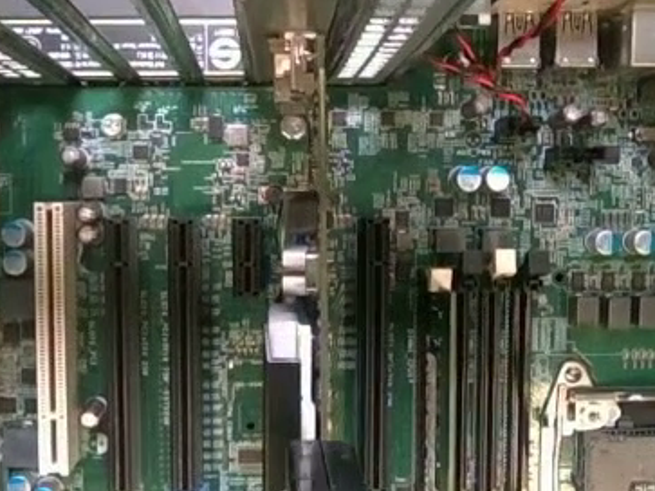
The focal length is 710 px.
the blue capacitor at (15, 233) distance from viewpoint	0.226 m.
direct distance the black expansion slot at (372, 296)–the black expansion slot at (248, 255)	0.042 m.
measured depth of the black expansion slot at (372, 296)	0.228 m.
